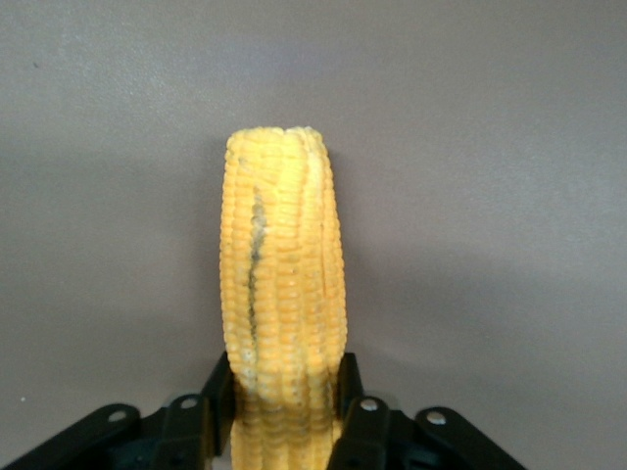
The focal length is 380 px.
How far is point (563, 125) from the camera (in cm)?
16.9
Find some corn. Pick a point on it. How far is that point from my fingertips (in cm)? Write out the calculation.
Where the fingertips would meet: pixel (291, 374), depth ≈ 16.4 cm
Corn: pixel (281, 264), depth ≈ 12.8 cm
Forward = object depth − fingertip depth = 12.8 − 16.4 = -3.6 cm
Right of the fingertips ≈ -0.1 cm
Down from the fingertips ≈ -5.0 cm
Straight-line distance = √(forward² + right² + down²) = √((-3.6)² + (-0.1)² + (-5.0)²) = 6.2 cm
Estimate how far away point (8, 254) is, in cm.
16.1
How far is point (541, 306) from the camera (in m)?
0.18
